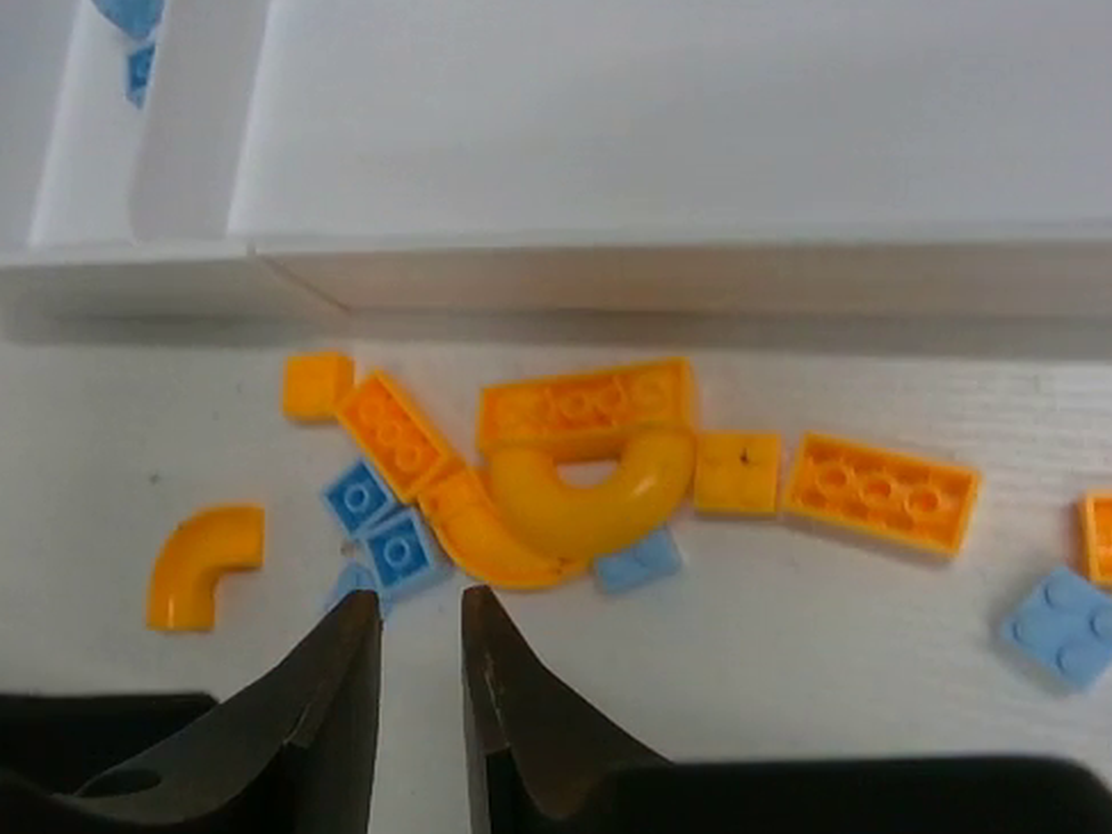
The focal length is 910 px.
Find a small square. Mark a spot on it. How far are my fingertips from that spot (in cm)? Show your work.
Where the fingertips would meet: at (420, 608), depth ≈ 14.9 cm
Small square: at (1069, 627), depth ≈ 15.2 cm
Forward = object depth - fingertip depth = 15.2 - 14.9 = 0.3 cm
Right of the fingertips ≈ 11.0 cm
Down from the fingertips ≈ 0.4 cm
Total distance = √(forward² + right² + down²) = √(0.3² + 11.0² + 0.4²) = 11.0 cm
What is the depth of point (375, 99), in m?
0.24
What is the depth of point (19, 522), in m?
0.28
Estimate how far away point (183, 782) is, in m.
0.07
